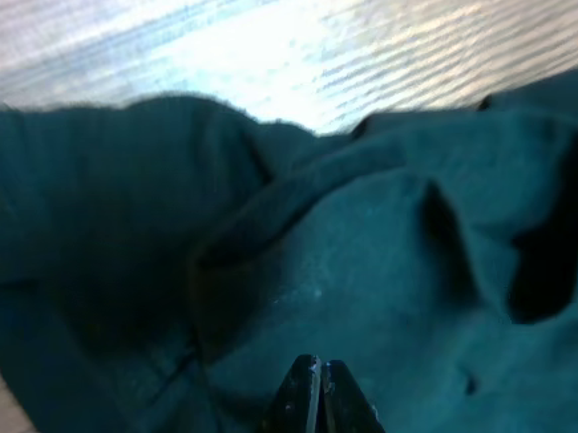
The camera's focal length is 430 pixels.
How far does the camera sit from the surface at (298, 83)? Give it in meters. 0.16 meters
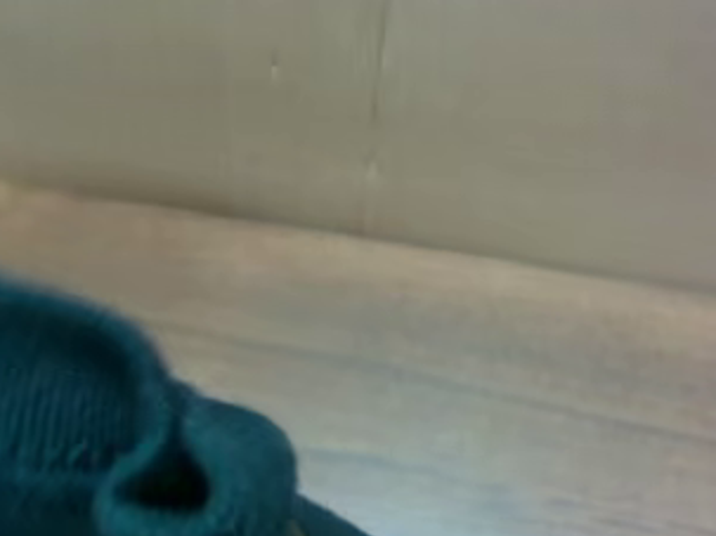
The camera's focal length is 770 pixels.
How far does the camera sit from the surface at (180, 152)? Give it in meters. 0.82 meters
